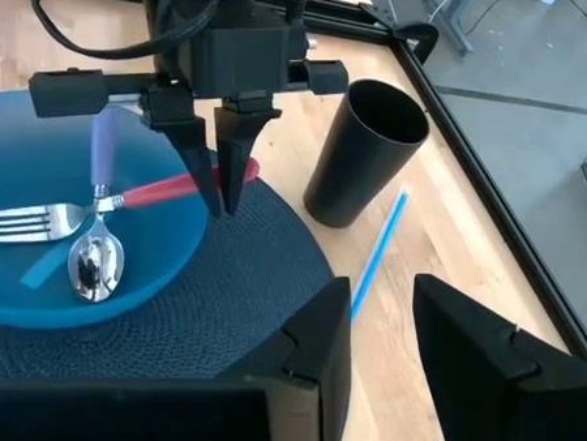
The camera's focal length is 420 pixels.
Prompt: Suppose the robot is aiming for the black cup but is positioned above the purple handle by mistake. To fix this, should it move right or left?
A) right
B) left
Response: A) right

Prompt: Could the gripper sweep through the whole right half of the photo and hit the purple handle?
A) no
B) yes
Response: A) no

